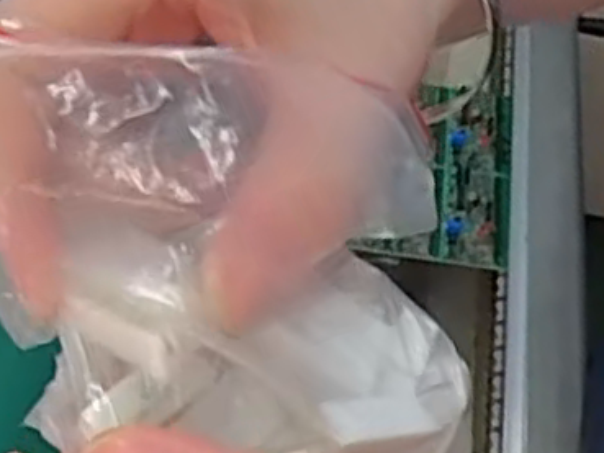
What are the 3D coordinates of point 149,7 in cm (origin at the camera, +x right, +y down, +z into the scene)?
(-2.6, -3.7, 17.9)

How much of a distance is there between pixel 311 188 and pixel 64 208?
0.041m

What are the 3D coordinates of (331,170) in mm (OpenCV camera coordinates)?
(5, -9, 178)

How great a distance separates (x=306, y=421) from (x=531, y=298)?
0.445 m

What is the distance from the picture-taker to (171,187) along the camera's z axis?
0.161 m

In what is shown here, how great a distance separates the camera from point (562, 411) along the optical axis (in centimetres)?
56.4

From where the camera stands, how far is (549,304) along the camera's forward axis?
0.605 m

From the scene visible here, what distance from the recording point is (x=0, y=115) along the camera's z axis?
0.530 feet

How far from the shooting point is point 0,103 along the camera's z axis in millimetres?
162

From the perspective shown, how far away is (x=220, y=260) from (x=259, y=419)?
3.7 cm

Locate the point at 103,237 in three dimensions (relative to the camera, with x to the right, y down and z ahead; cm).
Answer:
(-3.0, 0.2, 16.0)

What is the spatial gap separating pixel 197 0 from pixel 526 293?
46.0 centimetres

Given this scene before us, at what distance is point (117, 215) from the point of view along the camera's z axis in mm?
160

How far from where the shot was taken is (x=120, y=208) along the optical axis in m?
0.160

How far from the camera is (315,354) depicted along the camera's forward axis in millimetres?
181

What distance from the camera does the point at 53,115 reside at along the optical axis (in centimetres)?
16.1

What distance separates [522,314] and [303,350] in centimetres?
44.6
